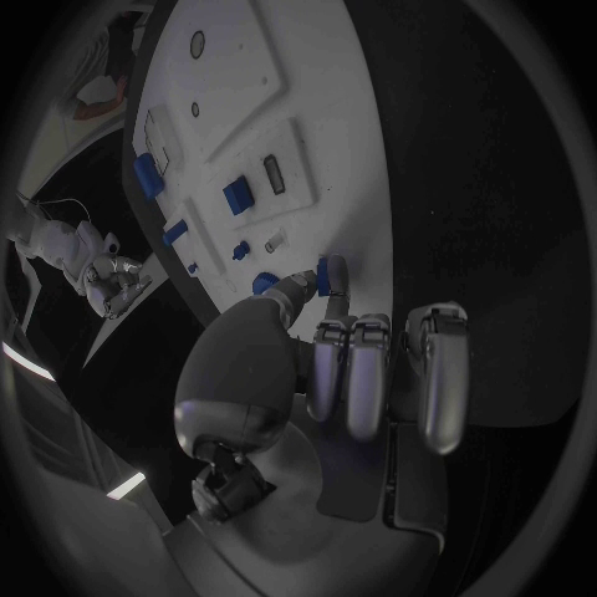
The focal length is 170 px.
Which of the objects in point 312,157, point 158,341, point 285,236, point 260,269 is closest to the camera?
point 312,157

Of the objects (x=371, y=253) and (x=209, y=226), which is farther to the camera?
(x=209, y=226)

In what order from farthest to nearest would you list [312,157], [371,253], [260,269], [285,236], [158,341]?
1. [158,341]
2. [260,269]
3. [285,236]
4. [371,253]
5. [312,157]

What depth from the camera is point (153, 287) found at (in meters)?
1.19

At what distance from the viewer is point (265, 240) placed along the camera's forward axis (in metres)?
0.17

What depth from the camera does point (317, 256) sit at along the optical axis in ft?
0.49

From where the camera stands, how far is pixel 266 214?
0.457ft

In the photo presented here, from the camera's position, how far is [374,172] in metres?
0.09

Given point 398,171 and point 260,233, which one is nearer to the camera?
point 398,171

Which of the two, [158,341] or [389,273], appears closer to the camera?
[389,273]

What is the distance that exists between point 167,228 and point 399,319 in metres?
0.39

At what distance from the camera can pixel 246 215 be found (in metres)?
0.15

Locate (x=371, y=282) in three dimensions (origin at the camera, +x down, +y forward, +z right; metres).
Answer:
(-0.011, 0.136, 0.059)

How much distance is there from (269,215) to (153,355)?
1.75m

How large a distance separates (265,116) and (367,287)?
5.35 inches

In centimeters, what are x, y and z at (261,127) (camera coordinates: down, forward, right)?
(-10.2, 9.9, -2.9)

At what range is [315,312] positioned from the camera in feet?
0.66

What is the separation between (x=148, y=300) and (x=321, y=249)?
5.668ft

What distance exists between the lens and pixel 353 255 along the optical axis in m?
0.13

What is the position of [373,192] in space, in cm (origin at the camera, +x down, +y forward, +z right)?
(-5.4, 9.4, 4.6)

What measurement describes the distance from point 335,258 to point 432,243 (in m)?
0.07

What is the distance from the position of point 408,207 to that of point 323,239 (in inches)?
2.67

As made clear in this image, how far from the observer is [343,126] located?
7.9 cm
